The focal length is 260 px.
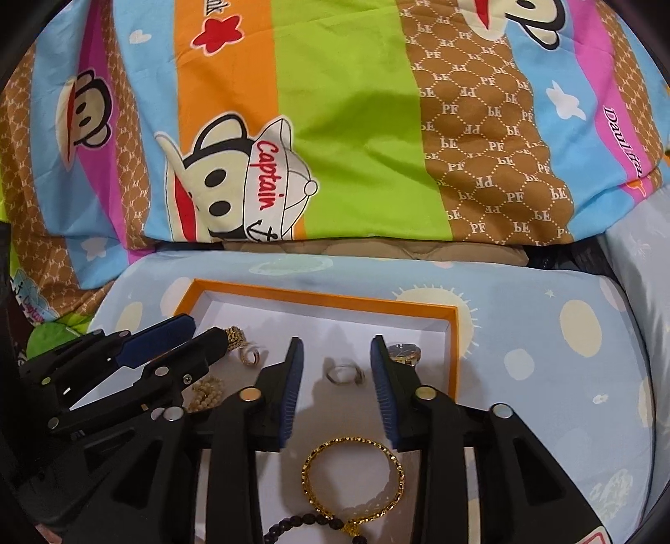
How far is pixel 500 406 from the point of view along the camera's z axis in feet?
0.211

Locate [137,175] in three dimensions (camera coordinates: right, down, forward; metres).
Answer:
(-0.334, -0.179, 0.312)

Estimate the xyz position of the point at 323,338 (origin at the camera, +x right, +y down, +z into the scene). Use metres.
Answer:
(-0.009, 0.040, 0.179)

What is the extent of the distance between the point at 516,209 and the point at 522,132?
9.3cm

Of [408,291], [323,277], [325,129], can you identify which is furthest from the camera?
[325,129]

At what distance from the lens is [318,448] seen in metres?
0.129

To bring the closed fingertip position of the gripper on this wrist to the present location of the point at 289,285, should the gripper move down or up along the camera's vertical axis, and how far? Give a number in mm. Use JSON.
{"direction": "up", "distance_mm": 34}

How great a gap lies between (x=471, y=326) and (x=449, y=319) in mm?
28

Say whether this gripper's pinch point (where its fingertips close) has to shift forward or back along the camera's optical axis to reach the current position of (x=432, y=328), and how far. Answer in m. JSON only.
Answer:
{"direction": "forward", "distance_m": 0.032}

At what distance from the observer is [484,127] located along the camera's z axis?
0.198 meters

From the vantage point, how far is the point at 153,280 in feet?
0.853

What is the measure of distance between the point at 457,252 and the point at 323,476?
23.1 centimetres

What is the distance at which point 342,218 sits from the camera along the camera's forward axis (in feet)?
0.876

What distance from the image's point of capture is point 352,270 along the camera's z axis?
0.699 ft

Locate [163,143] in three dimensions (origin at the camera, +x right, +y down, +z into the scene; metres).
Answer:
(-0.210, -0.169, 0.230)

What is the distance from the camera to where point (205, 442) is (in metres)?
0.060

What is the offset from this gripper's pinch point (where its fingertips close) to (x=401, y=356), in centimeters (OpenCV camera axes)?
(3.8, 0.8, 1.9)

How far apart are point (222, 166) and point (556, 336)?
36.6 cm

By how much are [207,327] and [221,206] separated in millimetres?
145

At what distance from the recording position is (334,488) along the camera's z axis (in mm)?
116

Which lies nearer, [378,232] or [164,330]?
[164,330]

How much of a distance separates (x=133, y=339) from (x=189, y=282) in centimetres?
14.3

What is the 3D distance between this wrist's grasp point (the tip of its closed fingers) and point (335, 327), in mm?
53

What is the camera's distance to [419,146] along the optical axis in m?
0.232

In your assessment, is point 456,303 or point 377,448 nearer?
point 377,448

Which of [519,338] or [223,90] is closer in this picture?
[519,338]

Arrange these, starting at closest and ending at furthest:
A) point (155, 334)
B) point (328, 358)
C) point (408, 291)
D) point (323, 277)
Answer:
point (155, 334), point (328, 358), point (408, 291), point (323, 277)
